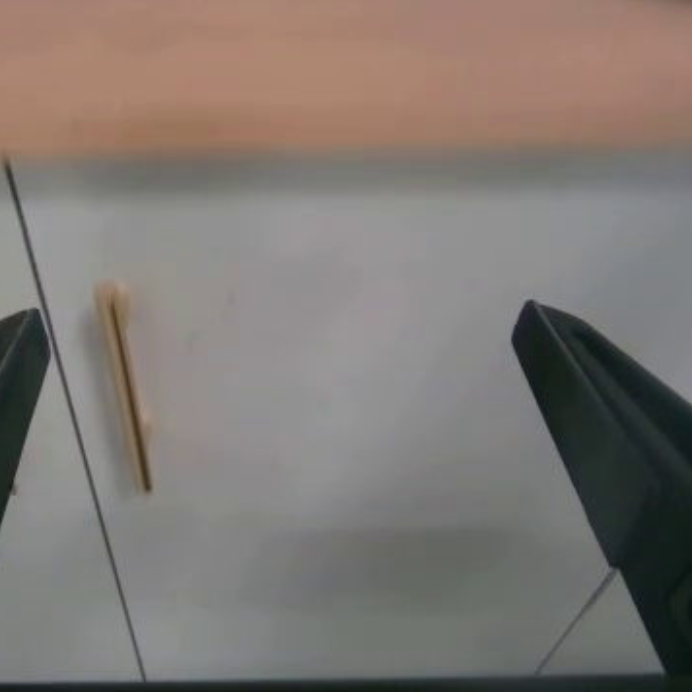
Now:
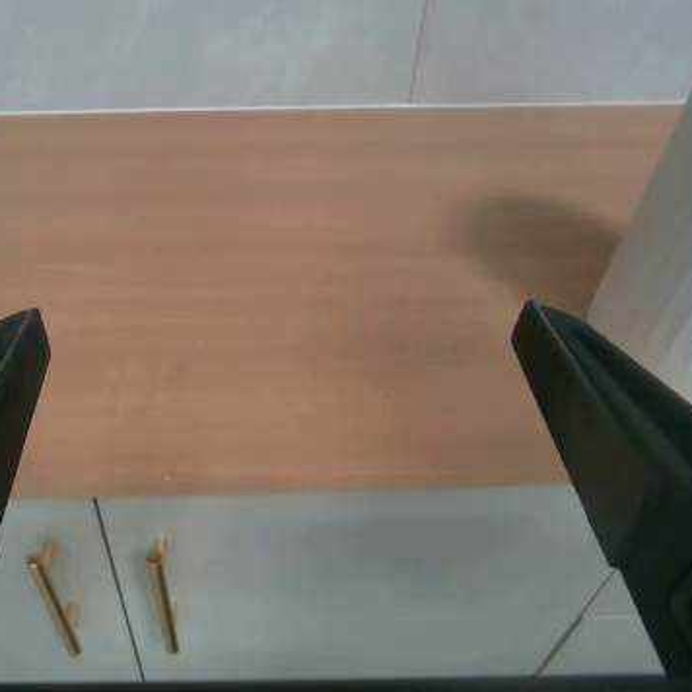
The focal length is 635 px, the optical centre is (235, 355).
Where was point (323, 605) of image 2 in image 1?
[350, 416]
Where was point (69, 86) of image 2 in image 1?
out of view
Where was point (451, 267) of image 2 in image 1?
out of view
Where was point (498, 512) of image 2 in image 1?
[636, 192]
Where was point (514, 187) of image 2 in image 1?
out of view
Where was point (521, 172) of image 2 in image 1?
out of view
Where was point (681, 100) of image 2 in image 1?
out of view
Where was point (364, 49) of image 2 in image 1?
out of view
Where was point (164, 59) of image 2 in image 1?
out of view
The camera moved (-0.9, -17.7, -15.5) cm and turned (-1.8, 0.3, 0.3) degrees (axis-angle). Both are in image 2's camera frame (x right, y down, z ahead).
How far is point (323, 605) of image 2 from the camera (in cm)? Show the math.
Same point in image 1: (350, 416)
Lens distortion: small
Corrected for the turn = (350, 416) rotated by (1.8, -0.3, -0.3) degrees = (347, 395)
Parallax in y = 395 - 605 = -210 px
Pixels from centre = 395 - 355 = 40 px
Depth = (focal length × move down - pixels from centre × move ahead) / parallax = (635 × (-17.7) - 40 × (-15.5)) / (-210) = (-11239.5 - (-620)) / (-210) = -10619.5 / (-210) = 50.6 cm
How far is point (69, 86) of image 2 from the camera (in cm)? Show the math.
Same point in image 1: out of view, so can't triangulate
Depth by eye ≈ 77.1 cm
